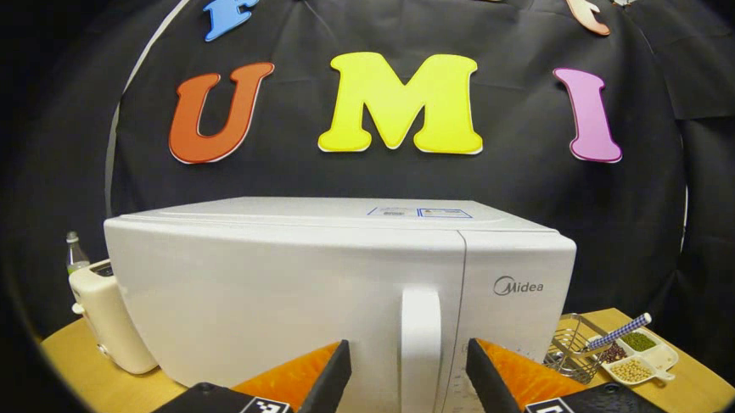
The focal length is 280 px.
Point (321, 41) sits 53cm from the camera.
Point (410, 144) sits 51cm from the camera.
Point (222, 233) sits 14cm from the camera.
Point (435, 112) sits 50cm from the camera.
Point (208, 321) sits 14cm from the camera.
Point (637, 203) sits 42cm from the camera.
